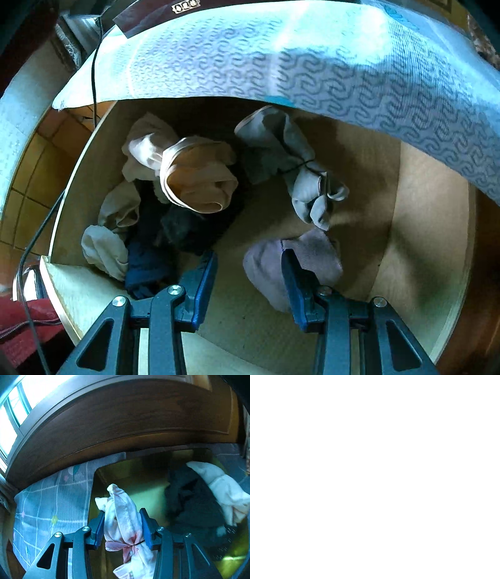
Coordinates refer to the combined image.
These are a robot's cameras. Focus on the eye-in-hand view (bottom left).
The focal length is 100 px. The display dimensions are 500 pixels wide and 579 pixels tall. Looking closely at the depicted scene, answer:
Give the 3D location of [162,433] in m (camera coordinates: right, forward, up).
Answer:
(0.102, 0.216, 0.133)

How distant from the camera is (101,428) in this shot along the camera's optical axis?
0.679 feet

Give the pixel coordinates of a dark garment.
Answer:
(192, 500)

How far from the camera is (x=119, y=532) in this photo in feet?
0.29

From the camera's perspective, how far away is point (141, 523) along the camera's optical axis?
0.309 ft

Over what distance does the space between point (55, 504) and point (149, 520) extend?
24.7 cm

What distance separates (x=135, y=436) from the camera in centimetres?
22.7

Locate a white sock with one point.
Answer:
(221,488)

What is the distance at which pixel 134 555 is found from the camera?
80mm

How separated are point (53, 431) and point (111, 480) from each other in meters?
0.22

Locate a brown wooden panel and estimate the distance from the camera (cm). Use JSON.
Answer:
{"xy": [125, 422], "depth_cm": 19.6}

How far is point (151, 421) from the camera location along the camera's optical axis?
19.3cm

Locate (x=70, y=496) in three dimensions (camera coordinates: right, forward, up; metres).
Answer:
(-0.132, 0.214, -0.031)

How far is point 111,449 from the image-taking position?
253 millimetres

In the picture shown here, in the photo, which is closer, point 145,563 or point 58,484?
point 145,563

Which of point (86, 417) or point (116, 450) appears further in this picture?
point (116, 450)

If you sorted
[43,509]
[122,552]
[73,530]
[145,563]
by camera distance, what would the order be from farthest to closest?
[43,509]
[73,530]
[122,552]
[145,563]

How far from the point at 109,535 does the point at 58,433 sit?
279 millimetres

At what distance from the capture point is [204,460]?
0.548 ft

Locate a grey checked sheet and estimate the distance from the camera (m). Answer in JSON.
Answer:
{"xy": [51, 500], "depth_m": 0.224}

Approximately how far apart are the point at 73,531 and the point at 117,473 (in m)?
0.16
